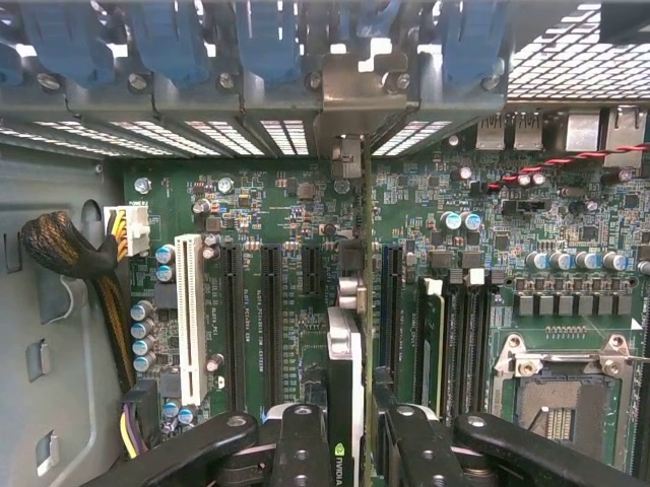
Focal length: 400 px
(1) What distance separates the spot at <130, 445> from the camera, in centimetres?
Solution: It's 18.0 cm away.
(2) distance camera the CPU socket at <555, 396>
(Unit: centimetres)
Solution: Maybe 21.4 cm.
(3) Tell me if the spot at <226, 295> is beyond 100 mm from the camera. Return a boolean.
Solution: true
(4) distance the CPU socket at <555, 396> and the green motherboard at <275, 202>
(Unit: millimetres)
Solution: They're about 182 mm apart.
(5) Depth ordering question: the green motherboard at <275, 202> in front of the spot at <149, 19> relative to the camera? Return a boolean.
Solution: false
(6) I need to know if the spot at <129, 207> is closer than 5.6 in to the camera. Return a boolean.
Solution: false
